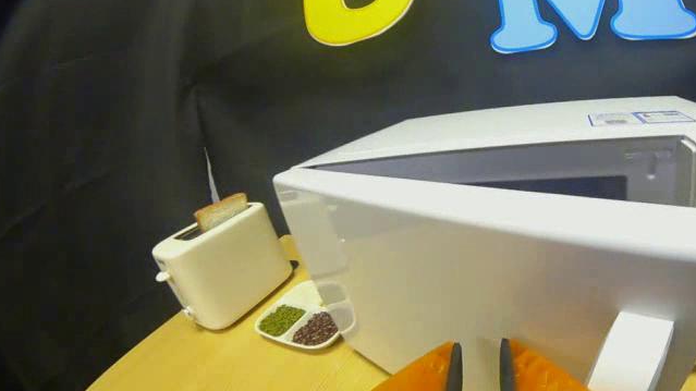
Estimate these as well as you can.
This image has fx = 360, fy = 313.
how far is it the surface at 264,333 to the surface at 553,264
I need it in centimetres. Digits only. 46.4
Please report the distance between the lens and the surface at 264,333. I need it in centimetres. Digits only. 47.3
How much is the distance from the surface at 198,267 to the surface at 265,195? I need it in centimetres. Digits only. 44.0
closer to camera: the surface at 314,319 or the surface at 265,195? surface at 314,319
